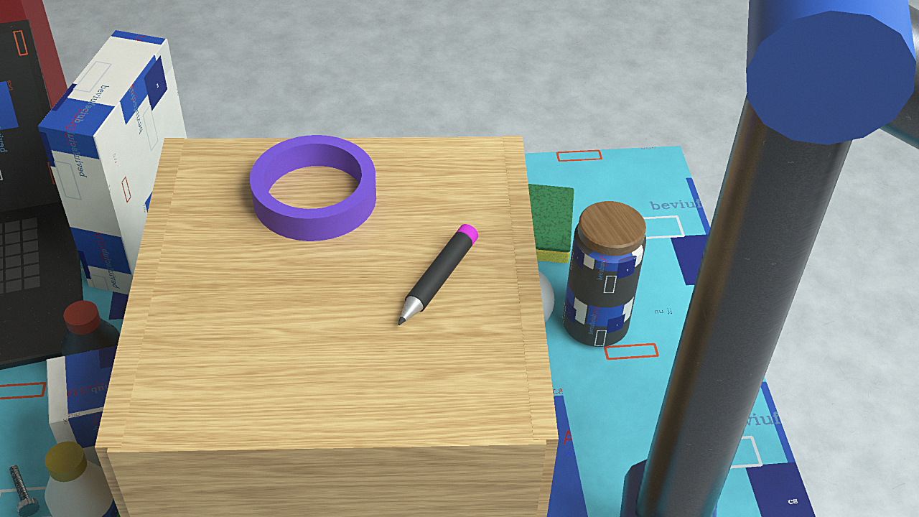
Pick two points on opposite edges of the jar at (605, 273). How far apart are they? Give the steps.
Physical span ≈ 6.9 cm
Edge pixels: (569, 267), (637, 280)
Span in the image = √((637 − 569)² + (280 − 267)²) = 69 px
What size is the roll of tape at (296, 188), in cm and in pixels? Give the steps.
Physical span ≈ 9.6 cm
Edge pixels: (250, 188), (375, 188)
Span in the image = 375 − 250 = 125 px
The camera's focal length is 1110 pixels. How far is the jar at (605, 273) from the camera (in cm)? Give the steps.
Distance from the camera = focal length × physical span ÷ span in the image = 1110 × 6.9 ÷ 69 = 111.0 cm
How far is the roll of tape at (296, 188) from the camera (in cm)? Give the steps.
Distance from the camera = focal length × physical span ÷ span in the image = 1110 × 9.6 ÷ 125 = 85.2 cm
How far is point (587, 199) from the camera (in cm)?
134.0
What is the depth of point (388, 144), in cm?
93.1
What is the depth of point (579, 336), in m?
1.172
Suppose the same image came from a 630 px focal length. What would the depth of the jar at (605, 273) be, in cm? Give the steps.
Distance from the camera = focal length × physical span ÷ span in the image = 630 × 6.9 ÷ 69 = 63.0 cm
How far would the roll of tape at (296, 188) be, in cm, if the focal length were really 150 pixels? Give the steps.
Distance from the camera = focal length × physical span ÷ span in the image = 150 × 9.6 ÷ 125 = 11.5 cm
